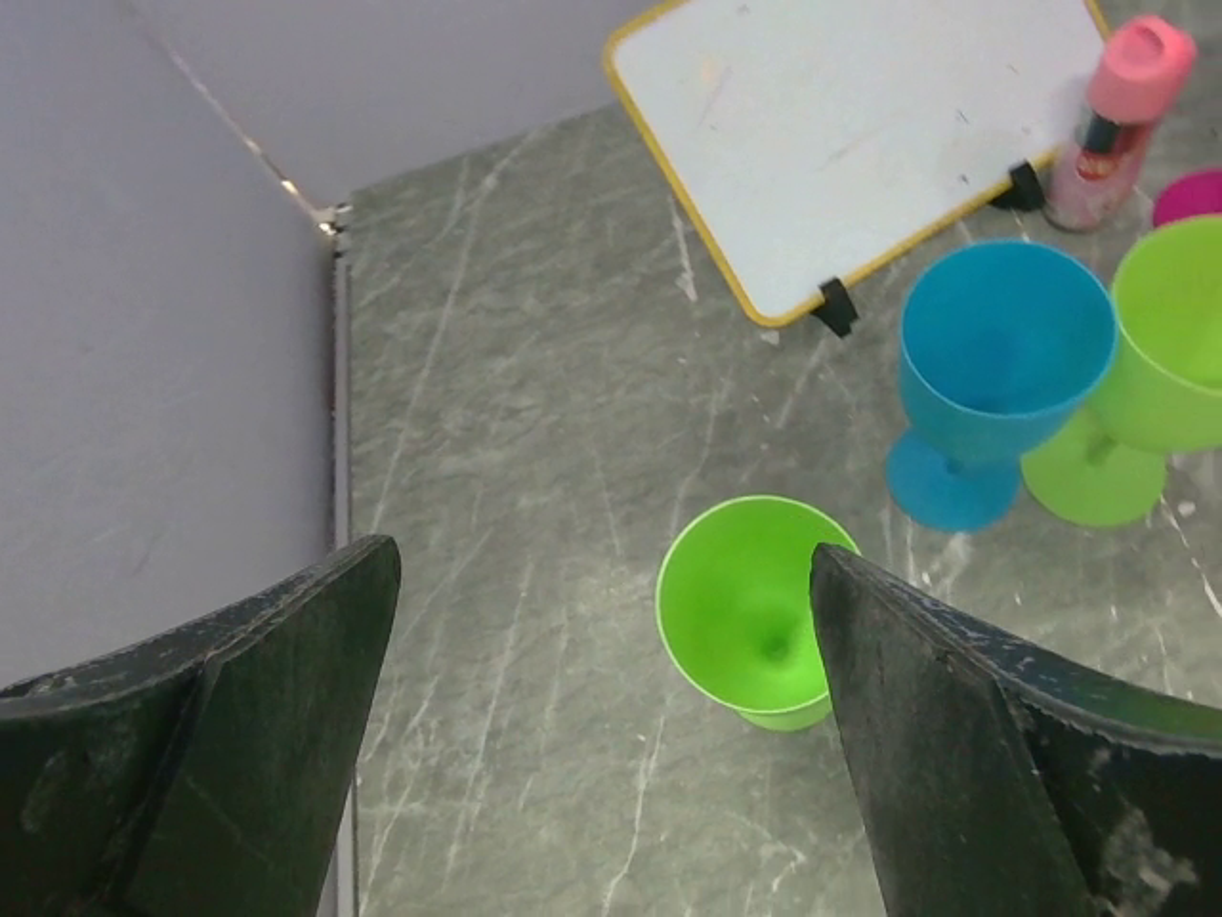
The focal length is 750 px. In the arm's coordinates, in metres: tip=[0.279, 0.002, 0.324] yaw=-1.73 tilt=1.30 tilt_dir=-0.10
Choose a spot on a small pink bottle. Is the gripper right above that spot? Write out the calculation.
Small pink bottle: at (1142, 71)
Spot straight below the gripper: (719, 686)
Gap right in the image ≈ 0.236 m
Gap up in the image ≈ 0.300 m
Image right, in the arm's axes = (cos(yaw), sin(yaw)) = (cos(-1.73), sin(-1.73)) = (-0.159, -0.987)
Image up, in the arm's axes = (-sin(yaw), cos(yaw)) = (0.987, -0.159)
Move = gap right × image right + gap up × image up = 0.236 × (-0.159, -0.987) + 0.300 × (0.987, -0.159) = (0.259, -0.281) m
Target = tip + move = (0.279, 0.002) + (0.259, -0.281) = (0.538, -0.279) m
Length of the move = √(0.259² + (-0.281)²) = 0.382 m
Lined up (within 0.02 m)? 0.382 ≥ 0.02, so no
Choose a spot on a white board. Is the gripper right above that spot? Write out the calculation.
White board: at (821, 132)
Spot straight below the gripper: (719, 686)
Gap right in the image ≈ 0.081 m
Gap up in the image ≈ 0.347 m
Image right, in the arm's axes = (cos(yaw), sin(yaw)) = (cos(-1.73), sin(-1.73)) = (-0.159, -0.987)
Image up, in the arm's axes = (-sin(yaw), cos(yaw)) = (0.987, -0.159)
Move = gap right × image right + gap up × image up = 0.081 × (-0.159, -0.987) + 0.347 × (0.987, -0.159) = (0.330, -0.135) m
Target = tip + move = (0.279, 0.002) + (0.330, -0.135) = (0.609, -0.133) m
Length of the move = √(0.330² + (-0.135)²) = 0.357 m
Lined up (within 0.02 m)? 0.357 ≥ 0.02, so no
